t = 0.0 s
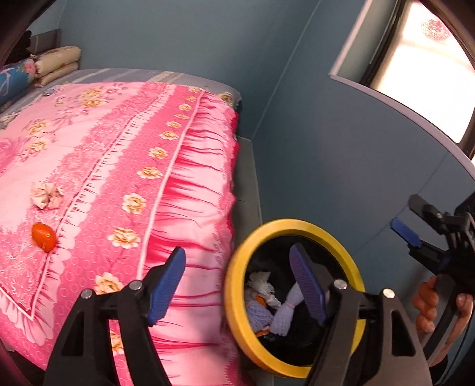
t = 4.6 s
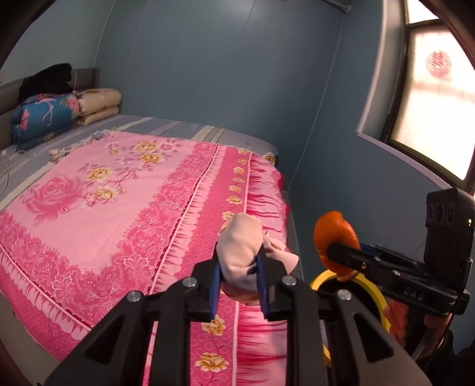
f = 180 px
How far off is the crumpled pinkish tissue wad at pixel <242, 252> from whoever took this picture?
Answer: Around 99 mm.
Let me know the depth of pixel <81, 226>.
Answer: Around 380 mm.
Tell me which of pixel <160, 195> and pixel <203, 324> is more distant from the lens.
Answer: Pixel <160, 195>.
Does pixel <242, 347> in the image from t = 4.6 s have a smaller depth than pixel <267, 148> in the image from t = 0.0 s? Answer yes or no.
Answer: Yes.
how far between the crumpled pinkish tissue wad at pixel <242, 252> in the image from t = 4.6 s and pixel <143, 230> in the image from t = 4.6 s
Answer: Around 441 mm.
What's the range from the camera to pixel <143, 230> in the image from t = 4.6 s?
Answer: Around 451 mm.
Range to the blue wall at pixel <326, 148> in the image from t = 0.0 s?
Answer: Around 624 mm.
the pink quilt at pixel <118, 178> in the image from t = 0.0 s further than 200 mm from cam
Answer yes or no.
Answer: Yes.
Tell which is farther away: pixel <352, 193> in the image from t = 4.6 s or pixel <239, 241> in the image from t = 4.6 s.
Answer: Pixel <352, 193> in the image from t = 4.6 s.
